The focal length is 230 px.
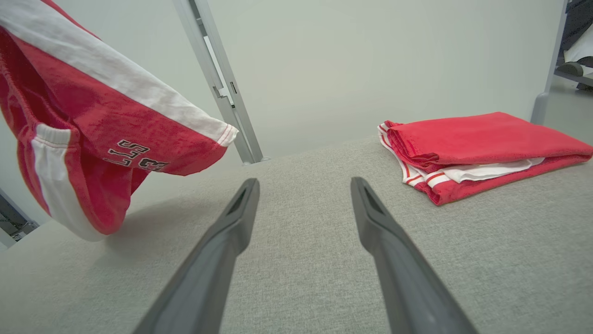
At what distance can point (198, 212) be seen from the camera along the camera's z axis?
34.9cm

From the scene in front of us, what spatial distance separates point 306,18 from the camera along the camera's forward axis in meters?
0.598

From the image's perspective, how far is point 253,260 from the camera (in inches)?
9.65

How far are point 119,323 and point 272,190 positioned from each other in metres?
0.228

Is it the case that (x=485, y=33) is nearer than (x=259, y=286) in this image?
No

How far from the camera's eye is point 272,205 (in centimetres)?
31.7

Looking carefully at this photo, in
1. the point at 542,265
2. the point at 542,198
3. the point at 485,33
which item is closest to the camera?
the point at 542,265

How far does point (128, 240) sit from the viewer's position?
0.334m

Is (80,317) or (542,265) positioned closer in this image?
(542,265)

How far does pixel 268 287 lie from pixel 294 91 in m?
0.584

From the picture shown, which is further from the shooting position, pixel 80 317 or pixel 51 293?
pixel 51 293

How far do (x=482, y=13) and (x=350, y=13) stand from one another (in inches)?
14.33

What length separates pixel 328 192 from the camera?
1.029 ft

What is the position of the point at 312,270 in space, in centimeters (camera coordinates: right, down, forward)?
(1.6, 10.0, 22.0)

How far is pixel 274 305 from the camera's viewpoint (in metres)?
0.200

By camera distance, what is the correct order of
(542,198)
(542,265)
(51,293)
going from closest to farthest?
(542,265)
(542,198)
(51,293)

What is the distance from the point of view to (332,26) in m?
0.609

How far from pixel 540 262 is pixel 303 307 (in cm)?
19.8

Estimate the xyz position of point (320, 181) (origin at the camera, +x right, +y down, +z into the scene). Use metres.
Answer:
(0.036, 0.023, 0.342)

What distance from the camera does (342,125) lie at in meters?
0.743

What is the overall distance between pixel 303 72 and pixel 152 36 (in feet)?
1.407

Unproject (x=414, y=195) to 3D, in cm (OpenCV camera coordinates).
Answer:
(14.1, 3.4, 27.1)

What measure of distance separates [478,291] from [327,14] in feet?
2.150
